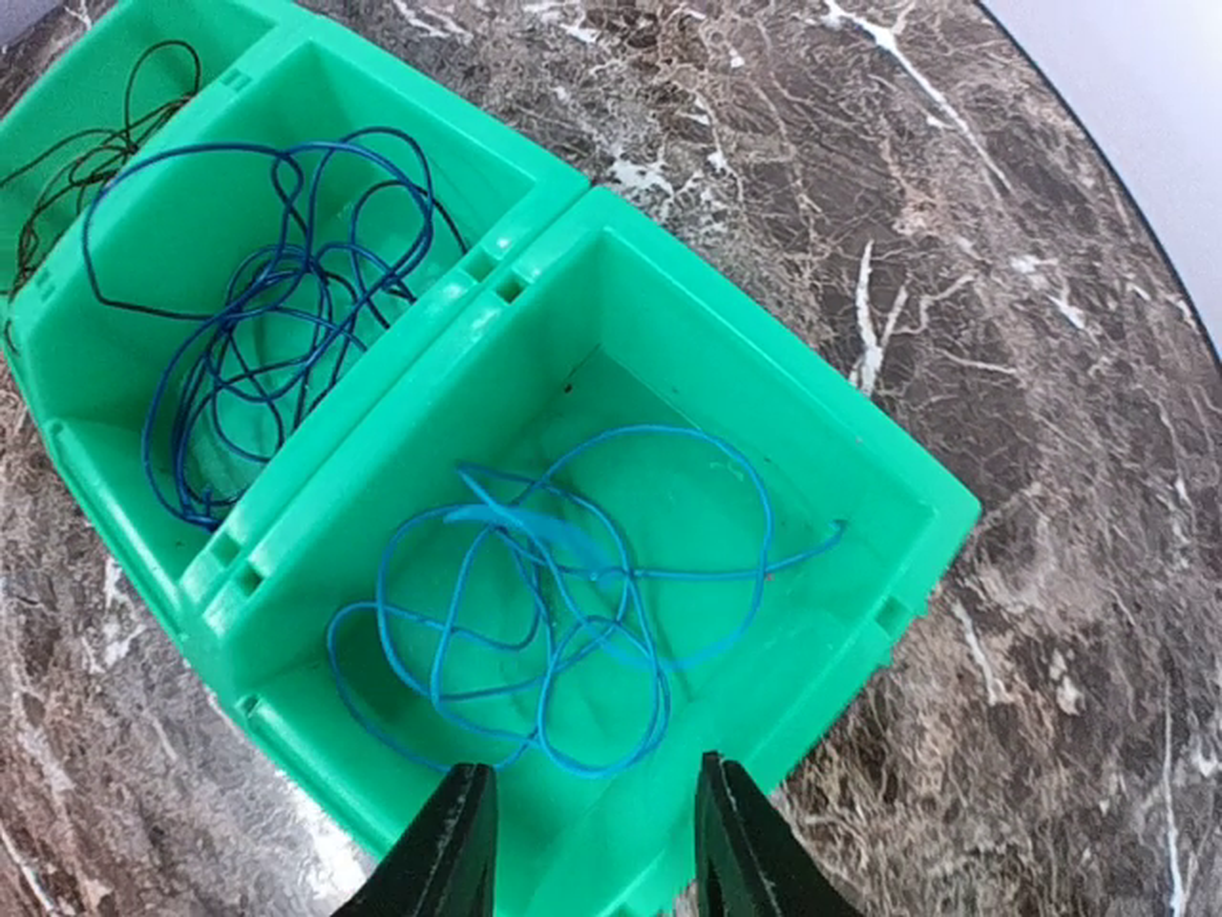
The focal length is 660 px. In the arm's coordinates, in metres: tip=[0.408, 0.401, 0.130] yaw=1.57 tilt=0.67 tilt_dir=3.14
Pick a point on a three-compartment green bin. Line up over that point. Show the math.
Three-compartment green bin: pixel (548, 285)
Going straight down, the gripper lands at: (595, 699)
Error right in the image ~ -0.010 m
Error up in the image ~ 0.101 m
Image right, in the arm's axes = (cos(yaw), sin(yaw)) = (cos(1.57), sin(1.57)) = (0.001, 1.000)
Image up, in the arm's axes = (-sin(yaw), cos(yaw)) = (-1.000, 0.001)
Move = error right * image right + error up * image up = -0.010 * (0.001, 1.000) + 0.101 * (-1.000, 0.001) = (-0.101, -0.010) m
New position = tip + move = (0.408, 0.401) + (-0.101, -0.010) = (0.307, 0.391) m
Distance to move = sqrt((-0.101)**2 + (-0.010)**2) = 0.101 m
Lined up before moving (within 0.02 m)? 0.101 >= 0.02, so no
